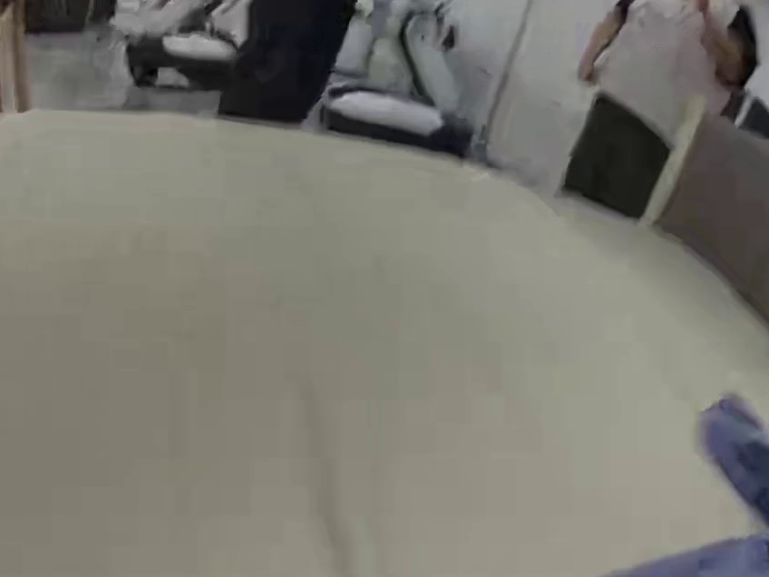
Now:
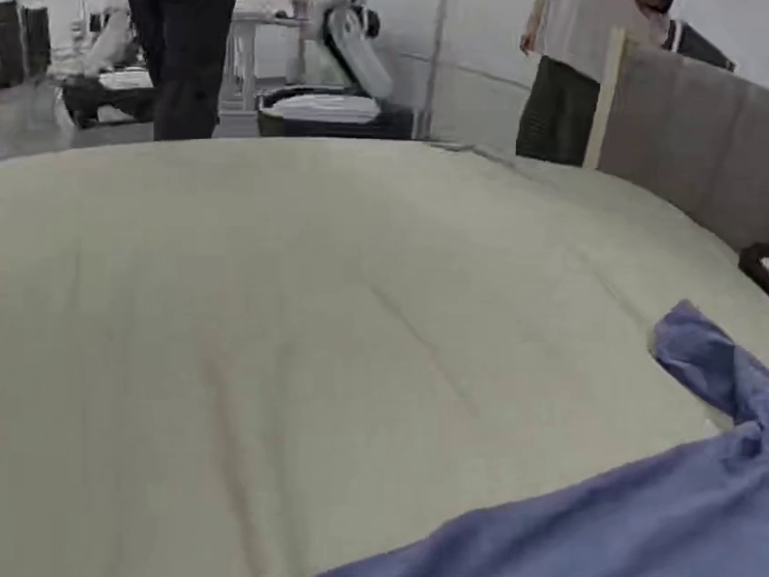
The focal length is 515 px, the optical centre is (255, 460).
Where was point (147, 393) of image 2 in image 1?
[239, 412]
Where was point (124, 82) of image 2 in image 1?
[189, 48]
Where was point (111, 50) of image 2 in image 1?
[181, 14]
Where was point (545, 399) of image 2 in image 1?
[609, 480]
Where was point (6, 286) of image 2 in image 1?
[80, 255]
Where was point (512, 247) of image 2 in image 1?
[581, 306]
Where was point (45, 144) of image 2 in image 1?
[99, 97]
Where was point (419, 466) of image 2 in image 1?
[501, 537]
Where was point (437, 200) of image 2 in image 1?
[511, 240]
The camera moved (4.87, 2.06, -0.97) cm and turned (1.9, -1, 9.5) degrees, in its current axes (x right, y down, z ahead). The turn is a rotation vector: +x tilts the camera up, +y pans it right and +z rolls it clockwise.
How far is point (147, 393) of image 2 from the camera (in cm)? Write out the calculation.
Same point in image 1: (239, 412)
Lens distortion: small
Without the rotation = (239, 412) rotated by (-1.9, 1, -9.5) degrees = (242, 432)
Shift in x = 242 - 147 = 95 px
Pixels from centre = 242 - 255 = -13 px
Depth = (focal length * move right - pixels from centre * move ahead) / shift = (515 * 4.87 - (-13) * (-0.97)) / 95 = (2508.05 - 12.61) / 95 = 2495.44 / 95 = 26.3 cm
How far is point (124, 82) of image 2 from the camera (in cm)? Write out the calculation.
Same point in image 1: (189, 48)
Lens distortion: too large to triangulate
Depth by eye ~ 263.8 cm
